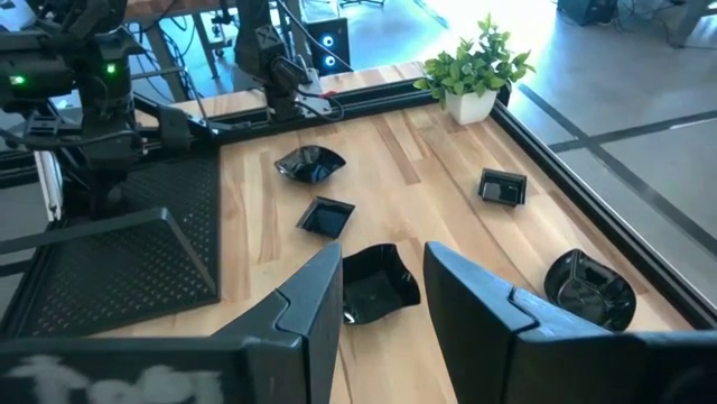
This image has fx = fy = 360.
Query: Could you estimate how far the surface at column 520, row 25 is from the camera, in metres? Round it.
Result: 3.09 metres from the camera.
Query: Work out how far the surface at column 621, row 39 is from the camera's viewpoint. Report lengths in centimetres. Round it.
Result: Roughly 275 centimetres from the viewpoint.
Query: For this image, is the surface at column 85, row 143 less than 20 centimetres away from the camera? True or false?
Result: false
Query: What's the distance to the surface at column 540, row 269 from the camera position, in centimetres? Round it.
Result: 43 centimetres, roughly.
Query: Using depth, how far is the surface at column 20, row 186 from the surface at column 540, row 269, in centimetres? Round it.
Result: About 82 centimetres apart.
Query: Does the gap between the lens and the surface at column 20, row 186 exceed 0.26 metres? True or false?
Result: true
